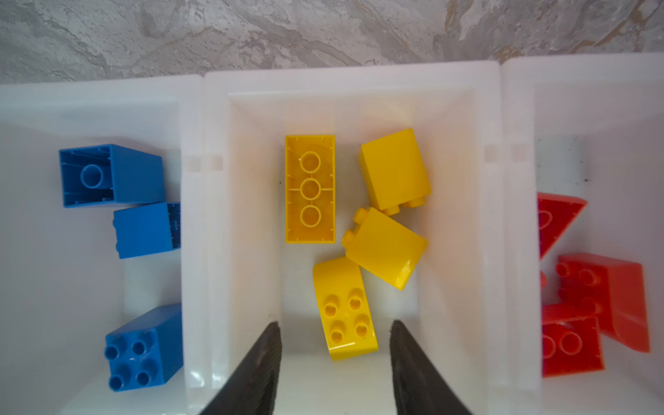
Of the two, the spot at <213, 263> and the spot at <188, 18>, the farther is the spot at <188, 18>.
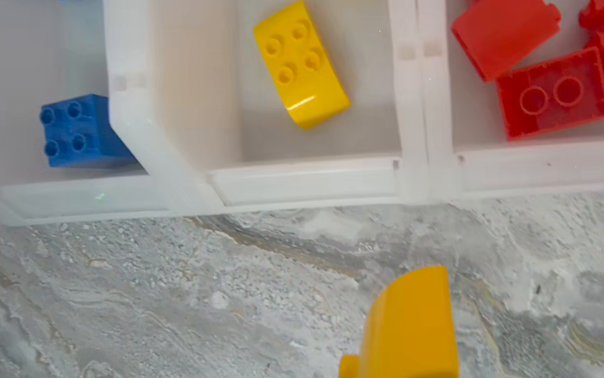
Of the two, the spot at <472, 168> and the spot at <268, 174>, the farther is the spot at <268, 174>.
